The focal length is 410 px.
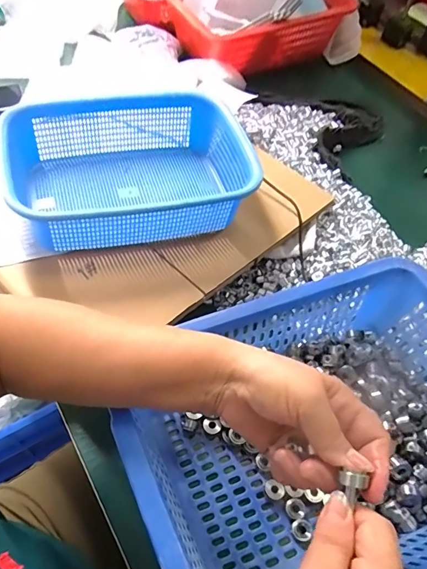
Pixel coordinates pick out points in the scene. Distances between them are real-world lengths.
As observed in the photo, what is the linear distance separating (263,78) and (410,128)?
0.295m

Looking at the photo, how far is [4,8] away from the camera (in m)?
0.901

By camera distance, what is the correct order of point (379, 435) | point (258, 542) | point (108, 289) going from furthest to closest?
point (108, 289) → point (258, 542) → point (379, 435)

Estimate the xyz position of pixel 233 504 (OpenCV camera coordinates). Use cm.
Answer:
(2.0, 22.6, 38.9)

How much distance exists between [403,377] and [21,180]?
518 millimetres

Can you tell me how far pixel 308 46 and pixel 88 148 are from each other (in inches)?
20.39

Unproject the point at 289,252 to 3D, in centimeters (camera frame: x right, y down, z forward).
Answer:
(9.5, -3.4, 57.1)

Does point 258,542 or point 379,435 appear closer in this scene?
point 379,435

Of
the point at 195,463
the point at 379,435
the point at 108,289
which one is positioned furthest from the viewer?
the point at 108,289

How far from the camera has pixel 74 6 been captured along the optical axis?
993 millimetres

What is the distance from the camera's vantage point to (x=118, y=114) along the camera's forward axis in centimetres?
57.5

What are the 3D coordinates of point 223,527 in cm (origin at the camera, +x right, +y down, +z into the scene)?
(1.0, 24.3, 37.4)

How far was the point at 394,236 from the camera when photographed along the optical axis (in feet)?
2.059

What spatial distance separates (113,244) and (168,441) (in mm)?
238

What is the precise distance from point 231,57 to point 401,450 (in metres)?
0.688

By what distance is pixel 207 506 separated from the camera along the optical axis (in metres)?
0.384

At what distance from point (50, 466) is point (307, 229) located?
487 mm

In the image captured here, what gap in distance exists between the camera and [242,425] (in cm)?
30.1

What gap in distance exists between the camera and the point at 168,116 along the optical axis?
60.0 cm

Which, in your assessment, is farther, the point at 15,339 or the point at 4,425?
the point at 4,425

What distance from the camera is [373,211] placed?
66.0 cm

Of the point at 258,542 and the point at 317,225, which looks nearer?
the point at 258,542

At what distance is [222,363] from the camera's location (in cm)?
29.6
